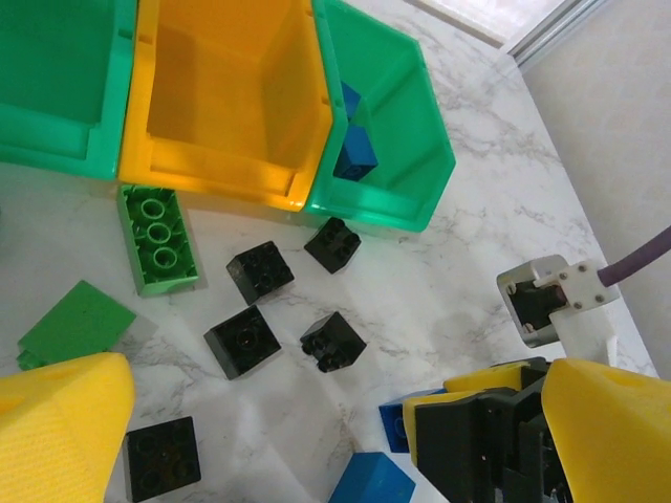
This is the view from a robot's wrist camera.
Input: How much farther forward along the gripper's axis is the green lego seen at (x=164, y=267) than the fingertips? (in centimetres)
Output: 12.8
Input: How much farther forward along the gripper's axis is the blue lego seen at (x=371, y=479) than the fingertips? (in centimetres)
Output: 7.4
Input: How much farther forward along the gripper's axis is the orange-yellow bin seen at (x=229, y=117) than the fingertips? (in centimetres)
Output: 26.7
Input: how do i move the hand so it points straight at the orange-yellow bin seen at (x=229, y=117), left/right and up/down
(in centimetres) Count right and down as positive.
Output: [-9.0, -0.3]
Input: What move in the plane normal to the approach direction makes the tool tip face the blue lego seen at (x=371, y=479) head-on? (in centimetres) Use signs: + is right and down.
Output: [2.0, 16.3]
Input: Am I to the right of the green lego seen at (x=164, y=267), meaning I should slide left?
Output: Yes
